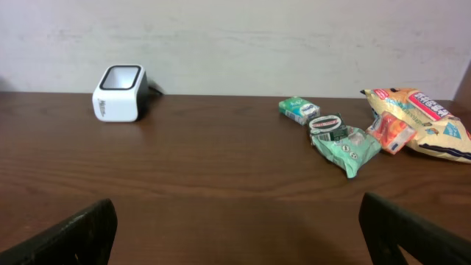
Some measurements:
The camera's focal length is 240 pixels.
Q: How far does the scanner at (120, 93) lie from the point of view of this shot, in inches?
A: around 18.0 in
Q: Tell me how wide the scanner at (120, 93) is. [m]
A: around 0.106 m
